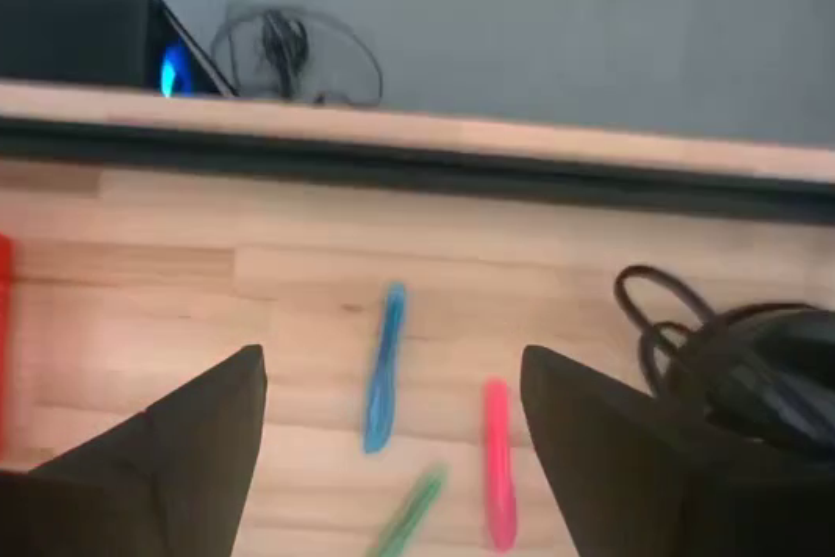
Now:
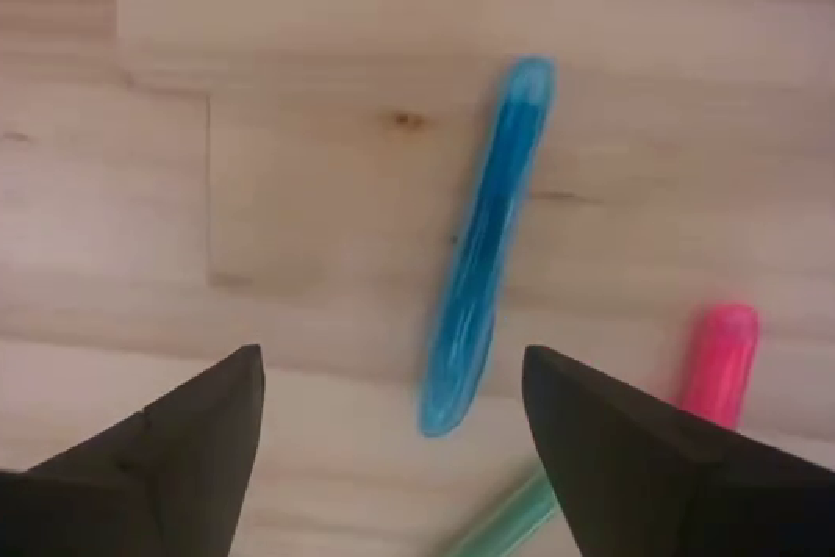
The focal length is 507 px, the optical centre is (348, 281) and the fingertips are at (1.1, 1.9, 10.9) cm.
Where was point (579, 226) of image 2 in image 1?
[429, 350]
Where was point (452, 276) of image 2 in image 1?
[372, 373]
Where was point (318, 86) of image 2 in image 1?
[315, 293]
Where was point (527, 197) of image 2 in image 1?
[403, 337]
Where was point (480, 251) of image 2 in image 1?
[384, 360]
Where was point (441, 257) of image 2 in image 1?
[369, 366]
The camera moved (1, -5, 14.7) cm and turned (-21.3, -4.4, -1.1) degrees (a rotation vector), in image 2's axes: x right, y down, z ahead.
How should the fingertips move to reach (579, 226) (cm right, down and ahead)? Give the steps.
Same point in image 1: (429, 350)
Lens distortion: small
With the camera's turn undone = (429, 350) rotated by (21.3, 4.4, 1.1) degrees = (472, 160)
Disparity in x = 472 - 579 = -107 px
Pixels from centre = 472 - 348 = 124 px
Depth = (focal length * move right - pixels from centre * move ahead) / disparity = (507 * 1 - 124 * 14.7) / (-107) = (507 - 1822.8) / (-107) = -1315.8 / (-107) = 12.3 cm
Right of the camera = (x - centre x) * depth / focal length = (579 - 348) * 12.3 / 507 = 5.6 cm
Down from the camera = (y - centre y) * depth / focal length = (226 - 281) * 12.3 / 507 = -1.3 cm
Offset = (right, down, depth) - fingertips = (5.6, -1.3, 12.3) - (1.1, 1.9, 10.9) = (4.5, -3.2, 1.4) cm
Between the fingers? no
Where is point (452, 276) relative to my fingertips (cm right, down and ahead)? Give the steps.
Same point in image 1: (372, 373)
Lens distortion: small
With the camera's turn undone = (372, 373) rotated by (21.3, 4.4, 1.1) degrees = (412, 183)
Disparity in y = 183 - 276 = -93 px
Pixels from centre = 183 - 281 = -98 px
Depth = (focal length * move down - pixels from centre * move ahead) / disparity = (507 * (-5) - (-98) * 14.7) / (-93) = (-2535 - (-1440.6)) / (-93) = -1094.4 / (-93) = 11.8 cm
Right of the camera = (x - centre x) * depth / focal length = (452 - 348) * 11.8 / 507 = 2.4 cm
Down from the camera = (y - centre y) * depth / focal length = (276 - 281) * 11.8 / 507 = -0.1 cm
Offset = (right, down, depth) - fingertips = (2.4, -0.1, 11.8) - (1.1, 1.9, 10.9) = (1.3, -2.0, 0.9) cm
Between the fingers? no
